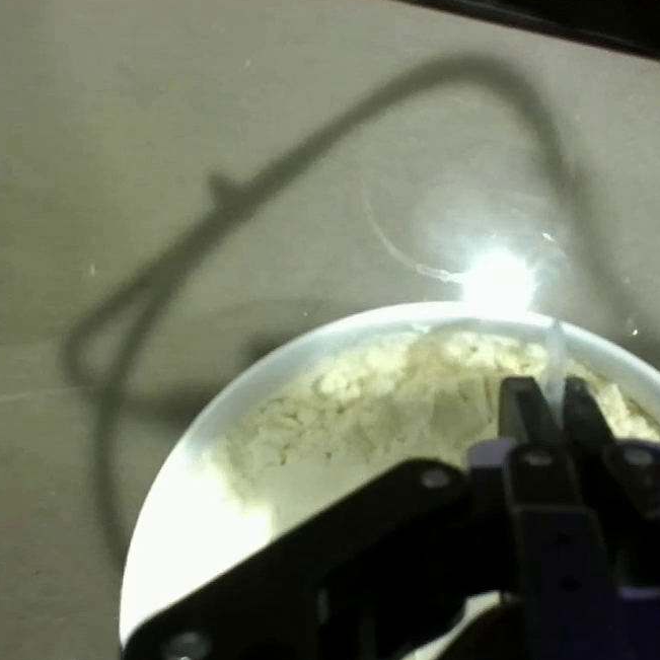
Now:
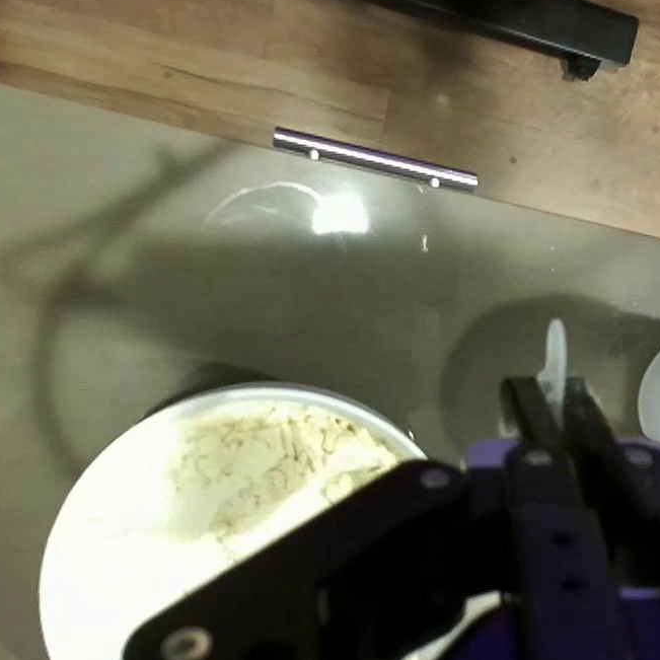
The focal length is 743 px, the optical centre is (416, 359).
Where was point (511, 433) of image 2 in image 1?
on the gripper
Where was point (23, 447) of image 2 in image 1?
[134, 408]
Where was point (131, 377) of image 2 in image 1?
[275, 323]
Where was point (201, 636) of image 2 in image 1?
on the gripper
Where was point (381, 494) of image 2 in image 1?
on the gripper
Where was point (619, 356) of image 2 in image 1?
out of view
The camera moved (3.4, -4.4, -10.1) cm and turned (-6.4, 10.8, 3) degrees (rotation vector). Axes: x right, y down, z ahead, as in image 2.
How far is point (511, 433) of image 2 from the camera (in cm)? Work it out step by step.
In image 1: it moves with the camera, so can't triangulate
Depth by eye ≈ 15.6 cm
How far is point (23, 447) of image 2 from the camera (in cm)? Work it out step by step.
In image 1: (134, 408)
Lens distortion: small
Corrected for the turn = (134, 408) rotated by (6.4, -10.8, -3) degrees = (-39, 345)
Shift in y = 345 - 447 = -102 px
Pixels from centre = 345 - 359 = -14 px
Depth = (focal length * move down - pixels from centre * move ahead) / shift = (743 * (-4.4) - (-14) * (-10.1)) / (-102) = (-3269.2 - 141.4) / (-102) = -3410.6 / (-102) = 33.4 cm
